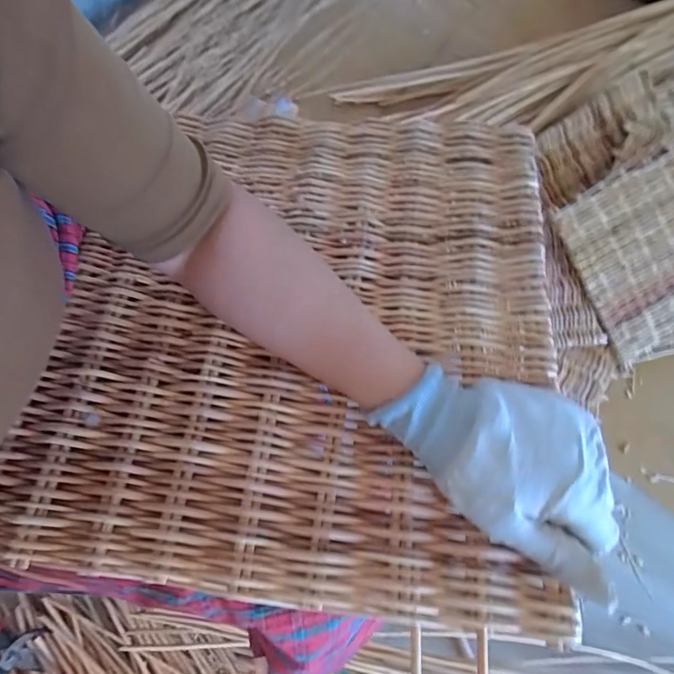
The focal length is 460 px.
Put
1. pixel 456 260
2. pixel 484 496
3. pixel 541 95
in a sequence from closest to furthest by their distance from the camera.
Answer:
1. pixel 484 496
2. pixel 456 260
3. pixel 541 95

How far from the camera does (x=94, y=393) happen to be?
1.114ft

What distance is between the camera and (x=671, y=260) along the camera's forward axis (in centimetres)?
88.1

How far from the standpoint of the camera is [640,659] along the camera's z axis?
0.71 m

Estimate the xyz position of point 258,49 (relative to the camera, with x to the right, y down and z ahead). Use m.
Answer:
(-0.171, -0.603, 1.003)

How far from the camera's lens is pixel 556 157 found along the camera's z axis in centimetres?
94.6

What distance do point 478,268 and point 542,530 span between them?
0.21m

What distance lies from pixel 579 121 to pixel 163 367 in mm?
964

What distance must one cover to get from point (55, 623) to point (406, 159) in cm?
77.3

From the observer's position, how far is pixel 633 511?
81.0 cm

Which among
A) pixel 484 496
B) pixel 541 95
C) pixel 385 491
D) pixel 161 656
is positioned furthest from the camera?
pixel 541 95

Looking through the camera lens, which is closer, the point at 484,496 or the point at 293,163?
the point at 484,496

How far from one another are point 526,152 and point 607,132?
0.62 m

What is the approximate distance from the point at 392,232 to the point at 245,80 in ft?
2.46

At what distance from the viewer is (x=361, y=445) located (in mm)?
334

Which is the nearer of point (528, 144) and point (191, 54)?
point (528, 144)

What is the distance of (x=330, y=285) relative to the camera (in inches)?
13.15

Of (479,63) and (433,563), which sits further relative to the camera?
(479,63)

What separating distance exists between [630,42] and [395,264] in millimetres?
1007

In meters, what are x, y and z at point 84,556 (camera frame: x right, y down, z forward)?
(-0.168, 0.146, 0.285)

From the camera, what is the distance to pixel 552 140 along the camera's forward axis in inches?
36.72

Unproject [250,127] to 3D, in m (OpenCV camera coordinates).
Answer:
(-0.093, -0.217, 0.489)

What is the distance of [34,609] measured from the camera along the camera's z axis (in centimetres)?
62.0
